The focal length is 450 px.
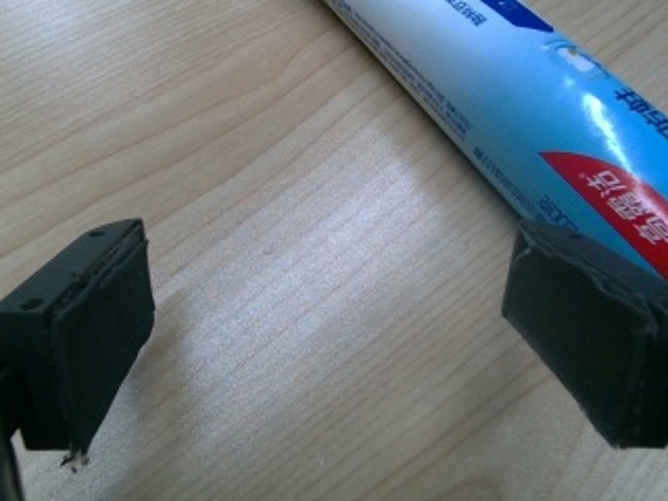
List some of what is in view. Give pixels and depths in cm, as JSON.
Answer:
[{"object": "tube", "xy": [570, 115], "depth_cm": 10.9}]

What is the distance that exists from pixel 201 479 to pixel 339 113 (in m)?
0.110

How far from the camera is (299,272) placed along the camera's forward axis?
0.120 meters

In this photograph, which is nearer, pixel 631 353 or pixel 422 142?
pixel 631 353

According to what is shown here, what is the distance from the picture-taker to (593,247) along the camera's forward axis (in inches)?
3.28

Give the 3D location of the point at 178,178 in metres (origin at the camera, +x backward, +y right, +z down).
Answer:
(-0.128, -0.045, -0.021)

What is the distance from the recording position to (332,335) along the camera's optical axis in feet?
0.375

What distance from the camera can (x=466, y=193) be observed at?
0.450 ft

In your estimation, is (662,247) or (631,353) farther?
(662,247)

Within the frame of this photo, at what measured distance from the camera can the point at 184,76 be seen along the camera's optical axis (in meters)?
0.145

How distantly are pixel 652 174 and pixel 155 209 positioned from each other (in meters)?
0.119

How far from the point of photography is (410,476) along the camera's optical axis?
10.3 centimetres

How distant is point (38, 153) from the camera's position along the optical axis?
12.6 centimetres

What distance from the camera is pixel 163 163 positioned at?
5.10 inches

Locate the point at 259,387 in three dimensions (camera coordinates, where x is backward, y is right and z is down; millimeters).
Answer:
(-107, -18, 33)

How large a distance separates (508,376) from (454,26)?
9.3 cm

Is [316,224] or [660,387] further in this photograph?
[316,224]

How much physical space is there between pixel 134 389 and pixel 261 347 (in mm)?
31
